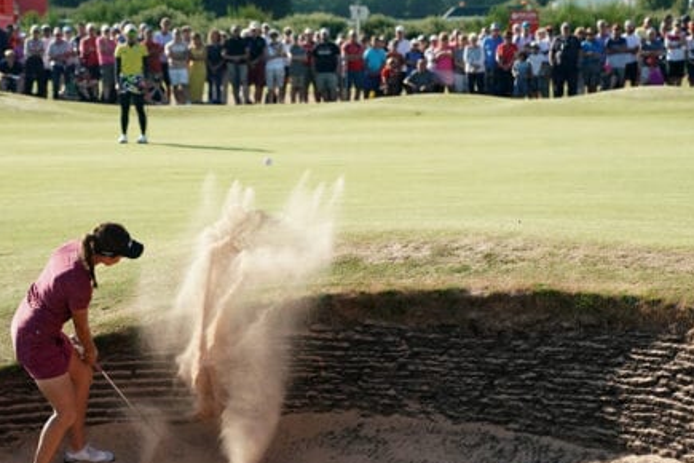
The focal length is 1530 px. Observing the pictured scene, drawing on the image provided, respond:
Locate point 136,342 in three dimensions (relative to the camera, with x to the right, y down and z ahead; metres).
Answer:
(-1.93, 1.02, 13.97)

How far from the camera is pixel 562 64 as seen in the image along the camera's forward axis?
150ft

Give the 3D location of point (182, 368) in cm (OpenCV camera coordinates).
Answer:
(-148, 123, 1377)

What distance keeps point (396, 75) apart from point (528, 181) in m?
23.7

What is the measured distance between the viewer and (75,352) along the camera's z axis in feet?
40.9

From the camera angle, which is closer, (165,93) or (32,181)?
(32,181)

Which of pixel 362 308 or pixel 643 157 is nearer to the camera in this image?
pixel 362 308

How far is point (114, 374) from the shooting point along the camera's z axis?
13.9m

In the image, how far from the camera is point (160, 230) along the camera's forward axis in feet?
58.4

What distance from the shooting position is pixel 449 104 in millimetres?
42746

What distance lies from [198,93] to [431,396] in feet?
109

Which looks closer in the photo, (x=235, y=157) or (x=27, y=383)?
(x=27, y=383)

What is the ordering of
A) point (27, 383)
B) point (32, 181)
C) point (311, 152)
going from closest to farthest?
point (27, 383) < point (32, 181) < point (311, 152)

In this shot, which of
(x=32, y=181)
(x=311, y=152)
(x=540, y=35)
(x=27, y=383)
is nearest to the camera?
(x=27, y=383)

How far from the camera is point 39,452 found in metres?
12.3

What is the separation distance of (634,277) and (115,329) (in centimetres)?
473

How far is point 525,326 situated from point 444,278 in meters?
1.05

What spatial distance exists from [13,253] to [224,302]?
4.15 meters

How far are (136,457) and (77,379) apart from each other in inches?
52.5

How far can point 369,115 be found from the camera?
41113mm

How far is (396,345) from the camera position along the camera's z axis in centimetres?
1399

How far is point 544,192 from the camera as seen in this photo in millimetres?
21162

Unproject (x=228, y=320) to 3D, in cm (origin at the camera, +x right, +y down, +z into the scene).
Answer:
(-107, 80, 1382)
